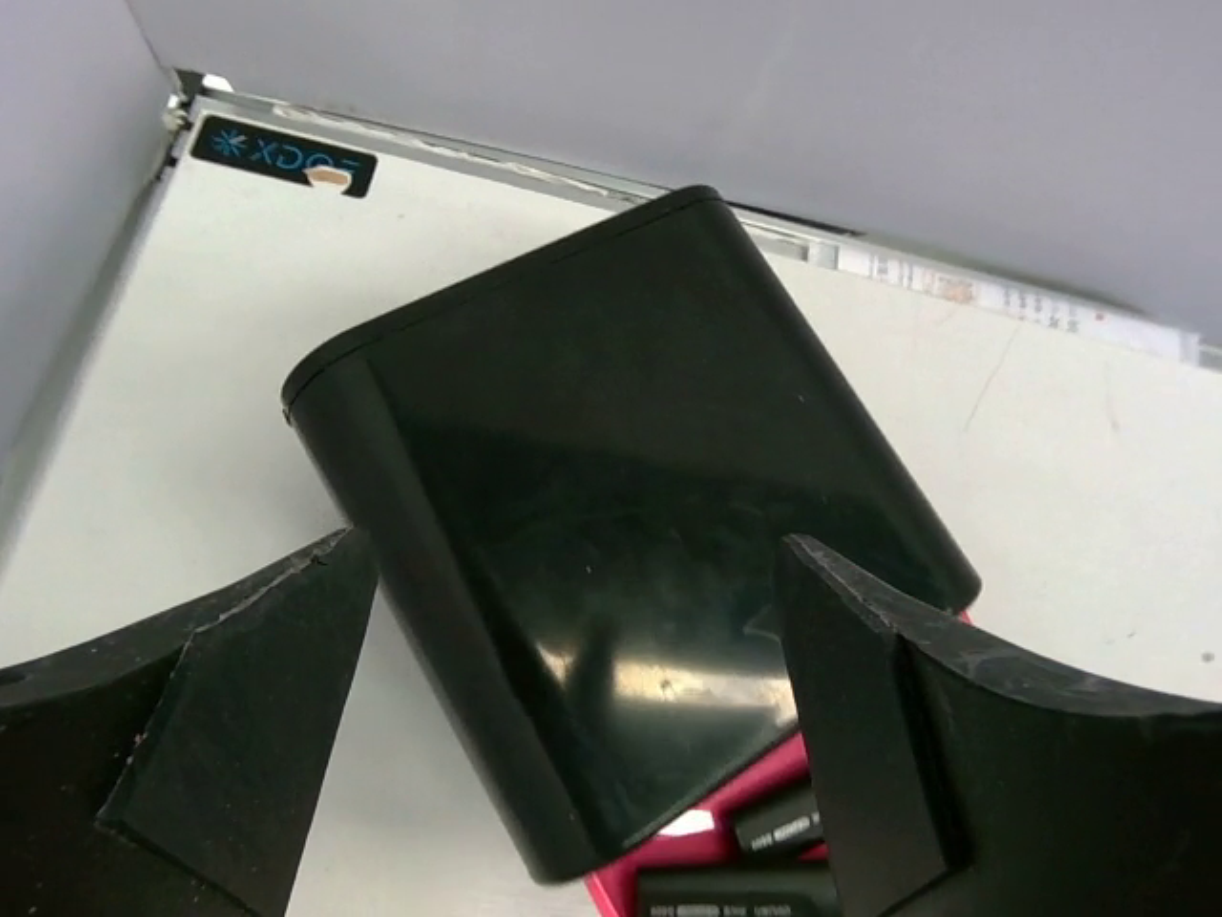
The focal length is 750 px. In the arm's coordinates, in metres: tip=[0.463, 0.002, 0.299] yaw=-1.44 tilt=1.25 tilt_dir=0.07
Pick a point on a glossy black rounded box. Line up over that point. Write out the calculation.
Glossy black rounded box: pixel (611, 478)
Where the gripper would land: (524, 623)
Offset right in the image ≈ 0.027 m
Offset up in the image ≈ 0.048 m
Image right, in the arm's axes = (cos(yaw), sin(yaw)) = (cos(-1.44), sin(-1.44)) = (0.130, -0.991)
Image up, in the arm's axes = (-sin(yaw), cos(yaw)) = (0.991, 0.130)
Move = offset right * image right + offset up * image up = 0.027 * (0.130, -0.991) + 0.048 * (0.991, 0.130) = (0.051, -0.021) m
Goal = tip + move = (0.463, 0.002) + (0.051, -0.021) = (0.514, -0.019) m
Distance to move = sqrt(0.051^2 + (-0.021)^2) = 0.055 m
Already lined up (within 0.02 m)? 0.055 >= 0.02, so no
